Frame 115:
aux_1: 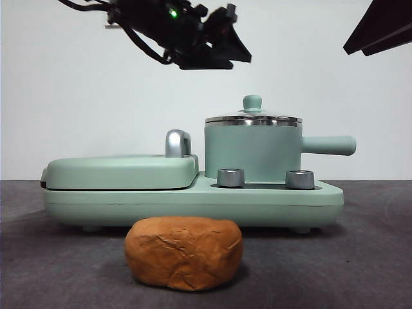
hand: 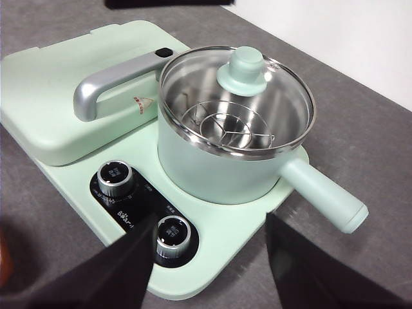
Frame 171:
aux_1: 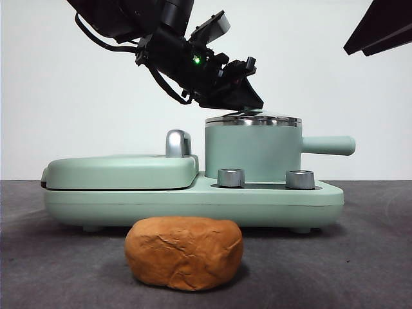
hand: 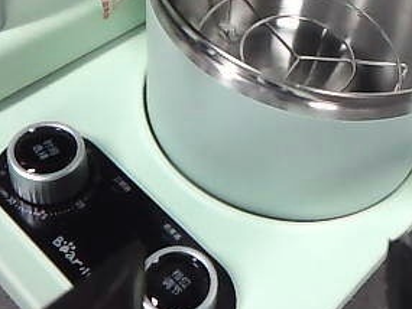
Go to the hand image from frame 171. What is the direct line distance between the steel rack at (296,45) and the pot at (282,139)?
Roughly 10.0cm.
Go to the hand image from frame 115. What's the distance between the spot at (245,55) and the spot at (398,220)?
Roughly 32.3cm.
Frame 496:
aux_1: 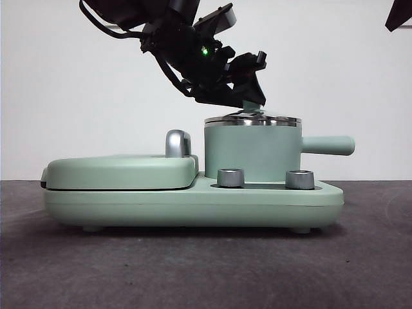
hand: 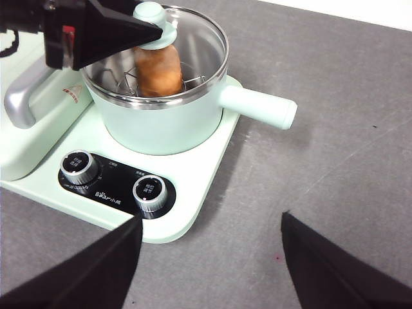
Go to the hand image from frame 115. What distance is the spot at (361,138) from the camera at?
Roughly 50.2cm.
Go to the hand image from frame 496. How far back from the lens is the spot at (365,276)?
Roughly 7.5cm.
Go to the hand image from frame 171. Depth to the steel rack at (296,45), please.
Roughly 34.3cm.
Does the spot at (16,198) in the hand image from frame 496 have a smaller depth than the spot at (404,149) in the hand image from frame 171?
No.
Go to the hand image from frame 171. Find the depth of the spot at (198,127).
Roughly 28.3cm.
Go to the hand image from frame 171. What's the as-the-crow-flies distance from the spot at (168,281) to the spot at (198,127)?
Roughly 6.5cm.
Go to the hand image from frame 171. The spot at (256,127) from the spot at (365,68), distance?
Roughly 10.2cm.
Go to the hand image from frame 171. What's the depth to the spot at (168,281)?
Roughly 26.8cm.
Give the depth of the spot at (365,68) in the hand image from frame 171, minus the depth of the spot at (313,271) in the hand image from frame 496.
24.2cm.
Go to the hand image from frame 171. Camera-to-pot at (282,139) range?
Roughly 26.0cm.
